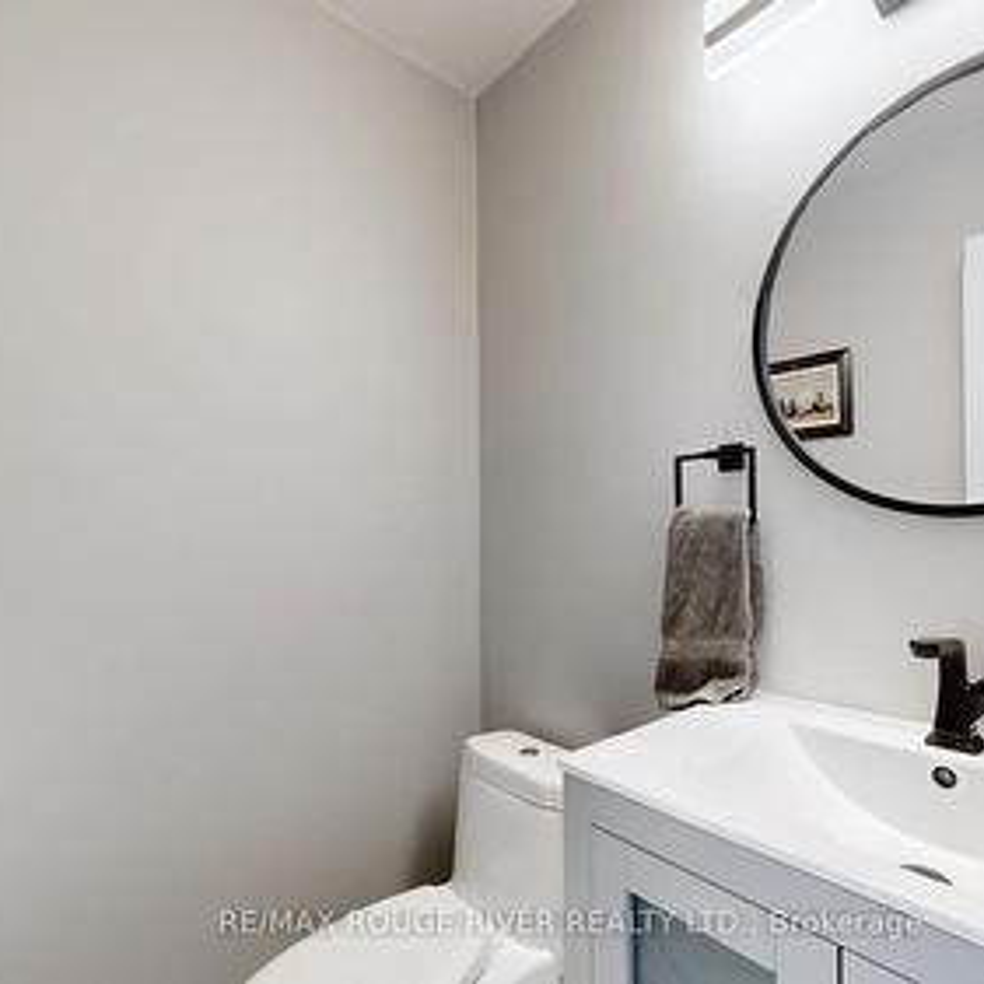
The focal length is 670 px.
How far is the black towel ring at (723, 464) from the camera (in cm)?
115.3
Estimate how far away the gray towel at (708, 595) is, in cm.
111.9
